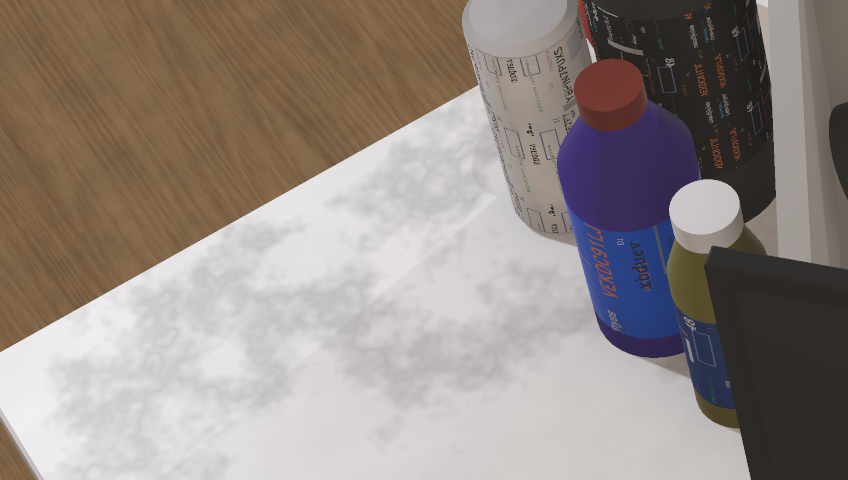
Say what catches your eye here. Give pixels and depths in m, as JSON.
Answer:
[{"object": "bottle", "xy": [626, 204], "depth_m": 1.433}]

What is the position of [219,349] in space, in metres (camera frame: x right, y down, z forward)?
(-0.097, 0.052, 1.572)

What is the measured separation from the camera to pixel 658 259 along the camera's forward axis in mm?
1462

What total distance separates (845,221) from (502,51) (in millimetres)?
190

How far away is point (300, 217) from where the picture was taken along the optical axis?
1.614 meters

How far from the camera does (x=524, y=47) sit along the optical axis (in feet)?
4.829

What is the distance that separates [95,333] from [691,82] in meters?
0.323

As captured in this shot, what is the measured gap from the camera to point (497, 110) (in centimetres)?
151.1

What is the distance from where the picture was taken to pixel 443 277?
1572mm

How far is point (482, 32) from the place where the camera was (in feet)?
4.859

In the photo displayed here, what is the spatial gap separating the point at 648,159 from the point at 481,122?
8.41 inches

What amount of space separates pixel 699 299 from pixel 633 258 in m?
0.056

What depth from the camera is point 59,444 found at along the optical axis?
155.5 cm

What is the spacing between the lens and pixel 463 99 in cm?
164.1

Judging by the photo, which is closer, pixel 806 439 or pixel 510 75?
pixel 806 439

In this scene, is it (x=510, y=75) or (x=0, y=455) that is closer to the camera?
(x=510, y=75)

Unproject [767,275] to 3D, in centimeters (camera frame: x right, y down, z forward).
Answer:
(10.2, 1.1, 98.5)

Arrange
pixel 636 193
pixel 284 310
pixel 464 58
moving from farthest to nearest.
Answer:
pixel 464 58 → pixel 284 310 → pixel 636 193
